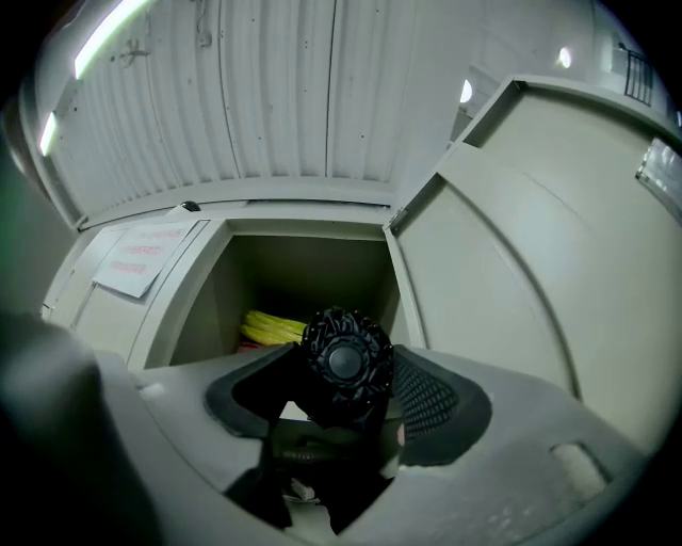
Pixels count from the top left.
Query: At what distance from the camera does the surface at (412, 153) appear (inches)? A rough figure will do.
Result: The distance between the lens and the surface at (412, 153) is 29in.
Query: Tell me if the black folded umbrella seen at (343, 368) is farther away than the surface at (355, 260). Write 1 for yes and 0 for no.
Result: 0
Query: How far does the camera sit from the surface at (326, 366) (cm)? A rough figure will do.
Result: The range from the camera to the surface at (326, 366) is 9cm.
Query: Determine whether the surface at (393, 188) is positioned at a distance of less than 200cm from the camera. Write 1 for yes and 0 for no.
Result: 1
